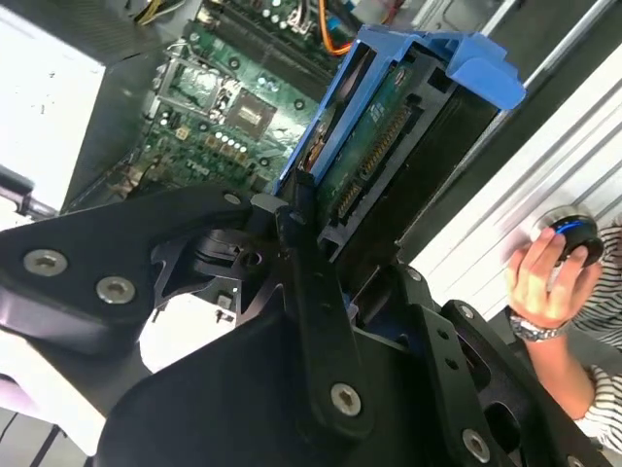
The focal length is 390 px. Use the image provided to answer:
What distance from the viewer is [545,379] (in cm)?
61.5

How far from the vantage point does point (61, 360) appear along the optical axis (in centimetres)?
6.2

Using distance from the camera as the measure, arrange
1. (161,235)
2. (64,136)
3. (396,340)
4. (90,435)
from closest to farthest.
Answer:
(90,435) → (161,235) → (396,340) → (64,136)

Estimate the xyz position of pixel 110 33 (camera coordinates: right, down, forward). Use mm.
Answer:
(-154, -153, 295)

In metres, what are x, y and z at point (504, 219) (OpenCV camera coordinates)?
(0.248, -0.016, 0.486)

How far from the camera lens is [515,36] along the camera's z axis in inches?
12.74

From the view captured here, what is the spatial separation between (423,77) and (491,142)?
17.7 cm

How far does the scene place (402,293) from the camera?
0.113m

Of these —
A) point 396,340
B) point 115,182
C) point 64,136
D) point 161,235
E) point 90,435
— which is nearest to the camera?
point 90,435

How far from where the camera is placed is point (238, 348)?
0.072 m

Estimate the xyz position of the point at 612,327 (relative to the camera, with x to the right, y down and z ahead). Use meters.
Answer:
(0.598, 0.188, 0.750)

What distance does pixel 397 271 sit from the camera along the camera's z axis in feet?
0.402

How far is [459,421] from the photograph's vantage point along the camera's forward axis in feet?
0.228

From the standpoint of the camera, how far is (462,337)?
4.32 inches

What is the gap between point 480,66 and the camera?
93mm

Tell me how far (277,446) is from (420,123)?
0.283 feet

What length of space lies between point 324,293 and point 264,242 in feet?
0.105

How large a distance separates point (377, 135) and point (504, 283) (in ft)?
1.663

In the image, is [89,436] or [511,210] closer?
[89,436]

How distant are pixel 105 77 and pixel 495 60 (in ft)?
0.824

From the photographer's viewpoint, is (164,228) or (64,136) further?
(64,136)

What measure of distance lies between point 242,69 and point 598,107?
0.379 metres

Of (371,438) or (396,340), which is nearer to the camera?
(371,438)
